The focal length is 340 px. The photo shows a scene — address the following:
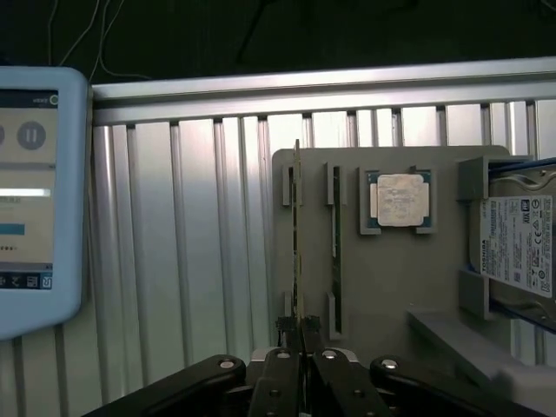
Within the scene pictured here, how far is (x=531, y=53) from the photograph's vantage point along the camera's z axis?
3.791 feet

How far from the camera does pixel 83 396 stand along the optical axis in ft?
1.02

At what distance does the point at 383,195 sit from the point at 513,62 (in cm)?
17.4

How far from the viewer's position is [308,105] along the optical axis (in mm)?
307

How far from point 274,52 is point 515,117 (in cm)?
99.4

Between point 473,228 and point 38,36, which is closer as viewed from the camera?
point 473,228

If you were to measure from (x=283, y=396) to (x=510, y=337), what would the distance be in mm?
305

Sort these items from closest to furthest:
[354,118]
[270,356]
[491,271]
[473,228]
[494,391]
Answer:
[270,356]
[494,391]
[491,271]
[473,228]
[354,118]

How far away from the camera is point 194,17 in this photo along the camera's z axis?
1173mm

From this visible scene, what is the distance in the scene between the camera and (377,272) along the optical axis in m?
0.30

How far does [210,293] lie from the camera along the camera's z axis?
0.31 metres

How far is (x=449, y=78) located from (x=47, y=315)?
1.301 feet

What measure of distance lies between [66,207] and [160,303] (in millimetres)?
114

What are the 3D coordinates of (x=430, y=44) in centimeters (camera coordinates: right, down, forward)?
(52.0, -57.0, 114.8)

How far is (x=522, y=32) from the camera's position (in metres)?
1.15

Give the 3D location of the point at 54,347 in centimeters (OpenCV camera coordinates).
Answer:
(-20.6, 12.4, 31.3)

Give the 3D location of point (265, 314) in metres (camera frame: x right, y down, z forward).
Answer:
(-0.011, 0.091, 0.308)

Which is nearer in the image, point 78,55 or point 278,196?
point 278,196

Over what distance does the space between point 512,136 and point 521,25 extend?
119.7 centimetres

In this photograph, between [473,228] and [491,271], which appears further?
[473,228]

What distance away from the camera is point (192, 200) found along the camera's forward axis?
0.31 metres

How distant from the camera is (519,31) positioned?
3.781ft

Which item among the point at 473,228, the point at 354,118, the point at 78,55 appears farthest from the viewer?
the point at 78,55
